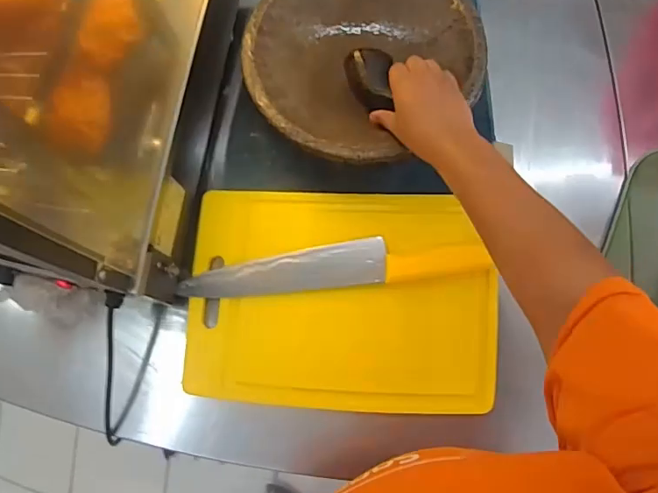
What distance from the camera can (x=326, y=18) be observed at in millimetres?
647

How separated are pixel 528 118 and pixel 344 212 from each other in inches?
10.63

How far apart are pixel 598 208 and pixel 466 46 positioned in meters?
0.257

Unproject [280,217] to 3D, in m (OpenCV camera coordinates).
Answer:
(-0.055, -0.033, 0.614)

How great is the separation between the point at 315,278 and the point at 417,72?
0.810 feet

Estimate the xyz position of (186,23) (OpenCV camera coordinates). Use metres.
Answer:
(-0.157, -0.247, 0.546)

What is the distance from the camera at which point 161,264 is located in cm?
55.9

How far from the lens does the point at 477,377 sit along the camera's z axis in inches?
21.75

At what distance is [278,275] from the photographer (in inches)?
23.90

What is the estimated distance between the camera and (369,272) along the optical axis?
23.12 inches

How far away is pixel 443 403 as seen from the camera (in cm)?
56.3

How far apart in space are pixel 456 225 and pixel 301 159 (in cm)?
21.0

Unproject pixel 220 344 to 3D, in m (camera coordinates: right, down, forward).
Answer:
(-0.122, 0.115, 0.604)

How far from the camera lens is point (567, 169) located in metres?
0.614

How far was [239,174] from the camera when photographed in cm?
67.0

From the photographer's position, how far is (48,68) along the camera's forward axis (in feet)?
1.163

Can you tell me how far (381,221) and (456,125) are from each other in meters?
0.155
